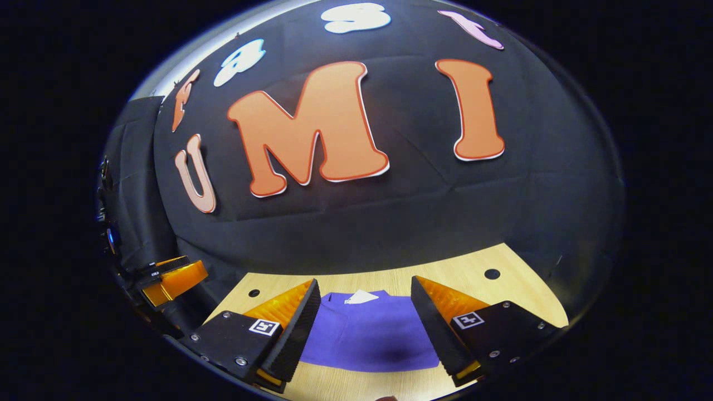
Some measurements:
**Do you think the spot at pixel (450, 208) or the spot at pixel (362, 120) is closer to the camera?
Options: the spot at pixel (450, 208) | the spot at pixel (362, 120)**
the spot at pixel (362, 120)

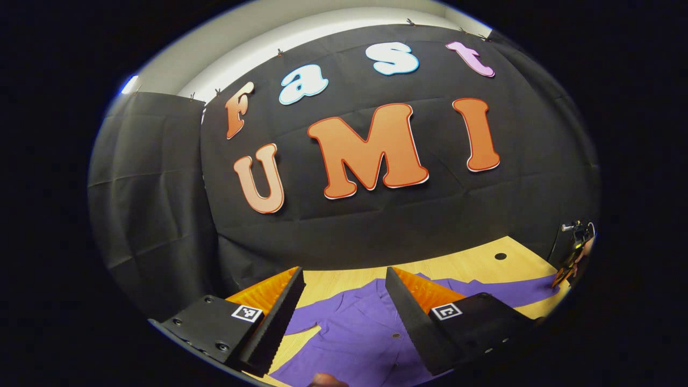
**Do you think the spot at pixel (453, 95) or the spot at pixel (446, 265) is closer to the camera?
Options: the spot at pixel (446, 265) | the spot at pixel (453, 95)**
the spot at pixel (453, 95)

